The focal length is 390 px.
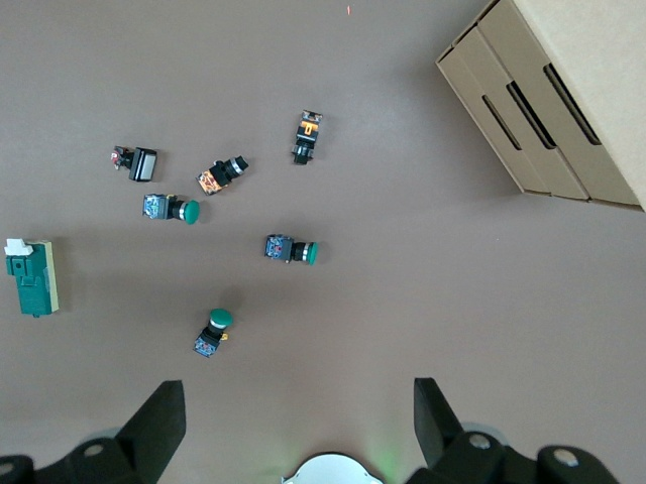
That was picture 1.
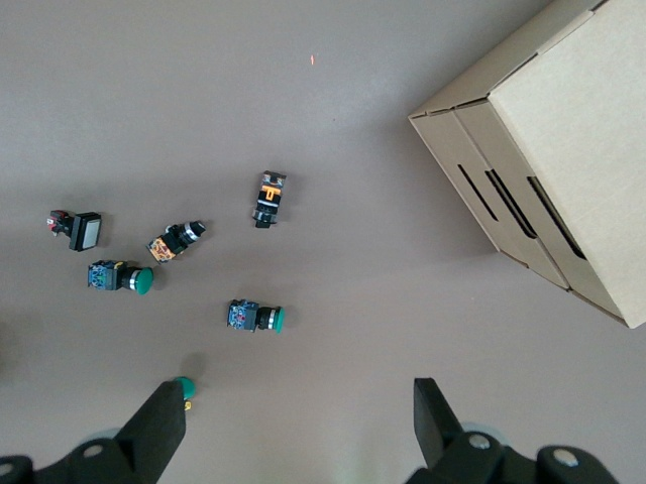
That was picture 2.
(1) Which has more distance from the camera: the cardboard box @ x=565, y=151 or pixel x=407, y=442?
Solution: It would be pixel x=407, y=442.
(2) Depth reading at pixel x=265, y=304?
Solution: Roughly 58.7 cm from the viewpoint.
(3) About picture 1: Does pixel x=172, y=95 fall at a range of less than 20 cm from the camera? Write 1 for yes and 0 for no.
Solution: 0
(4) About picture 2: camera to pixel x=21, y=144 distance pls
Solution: 51.6 cm.
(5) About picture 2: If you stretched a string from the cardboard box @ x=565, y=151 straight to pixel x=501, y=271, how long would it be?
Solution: Estimated: 32.5 cm.
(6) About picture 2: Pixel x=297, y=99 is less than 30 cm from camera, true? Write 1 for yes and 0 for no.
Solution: 0
